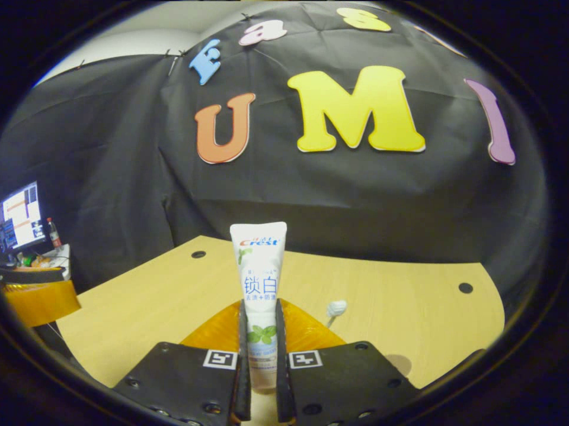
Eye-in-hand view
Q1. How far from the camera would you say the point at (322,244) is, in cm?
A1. approx. 57.1 cm

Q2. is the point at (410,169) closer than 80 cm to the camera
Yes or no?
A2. yes

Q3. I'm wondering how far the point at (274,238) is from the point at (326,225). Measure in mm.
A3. approx. 412 mm

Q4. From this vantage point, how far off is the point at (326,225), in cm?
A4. approx. 54.7 cm

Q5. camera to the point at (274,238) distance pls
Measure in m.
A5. approx. 0.157 m

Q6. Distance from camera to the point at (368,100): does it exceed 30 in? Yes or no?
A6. no

